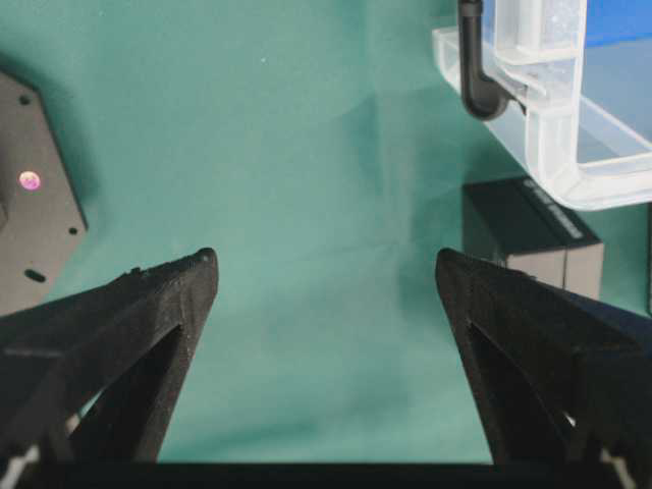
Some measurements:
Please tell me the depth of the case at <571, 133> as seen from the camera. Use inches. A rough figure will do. Roughly 9in.
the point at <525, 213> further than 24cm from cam yes
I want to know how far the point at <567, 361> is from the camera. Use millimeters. 93mm.
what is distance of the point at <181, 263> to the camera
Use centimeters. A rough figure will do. The point at <181, 263> sits about 15cm away.
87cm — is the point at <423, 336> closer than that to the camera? yes
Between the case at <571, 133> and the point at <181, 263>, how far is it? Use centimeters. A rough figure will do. ~15cm
